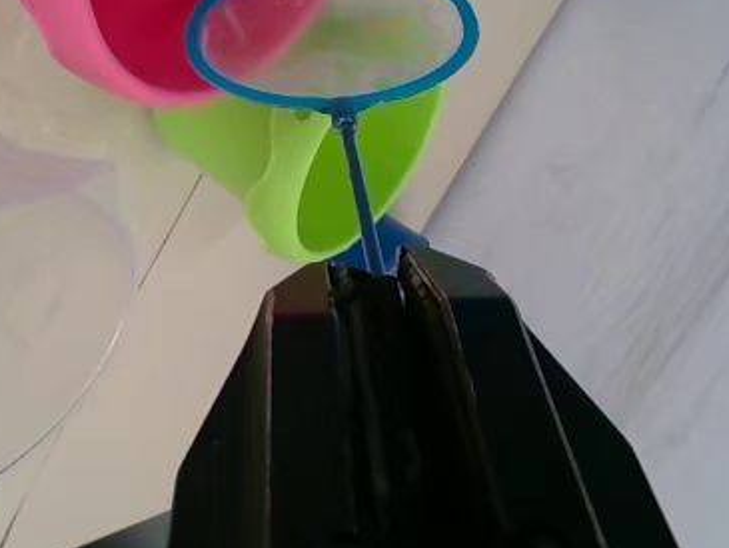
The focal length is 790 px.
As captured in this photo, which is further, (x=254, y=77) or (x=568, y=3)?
(x=568, y=3)

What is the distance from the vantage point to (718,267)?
66.9 centimetres

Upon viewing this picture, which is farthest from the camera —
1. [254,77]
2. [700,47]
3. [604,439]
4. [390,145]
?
[700,47]

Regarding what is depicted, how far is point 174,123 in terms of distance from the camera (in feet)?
1.06

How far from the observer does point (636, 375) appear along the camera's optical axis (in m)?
0.70

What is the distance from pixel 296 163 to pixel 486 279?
20.2cm

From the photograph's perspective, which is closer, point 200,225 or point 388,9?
point 388,9

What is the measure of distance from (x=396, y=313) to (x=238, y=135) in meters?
0.23

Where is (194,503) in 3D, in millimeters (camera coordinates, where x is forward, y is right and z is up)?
(63, -14, -18)

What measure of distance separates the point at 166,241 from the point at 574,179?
1.450ft

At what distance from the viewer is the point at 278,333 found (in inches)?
2.81

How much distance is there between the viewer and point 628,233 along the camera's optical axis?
701 mm

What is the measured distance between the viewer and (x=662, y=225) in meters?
0.69

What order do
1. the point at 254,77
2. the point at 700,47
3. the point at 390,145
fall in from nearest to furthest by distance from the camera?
the point at 254,77
the point at 390,145
the point at 700,47

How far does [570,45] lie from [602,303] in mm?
237

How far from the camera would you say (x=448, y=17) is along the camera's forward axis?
0.648ft

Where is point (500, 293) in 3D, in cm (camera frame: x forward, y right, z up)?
(7.6, 1.3, -0.2)

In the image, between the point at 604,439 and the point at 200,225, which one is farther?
the point at 200,225

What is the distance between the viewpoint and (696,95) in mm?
675

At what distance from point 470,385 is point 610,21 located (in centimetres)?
71.4

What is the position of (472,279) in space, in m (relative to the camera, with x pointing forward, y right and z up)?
(0.079, 0.011, 0.000)

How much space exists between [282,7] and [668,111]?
1.882 feet

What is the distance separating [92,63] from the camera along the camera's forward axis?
7.09 inches
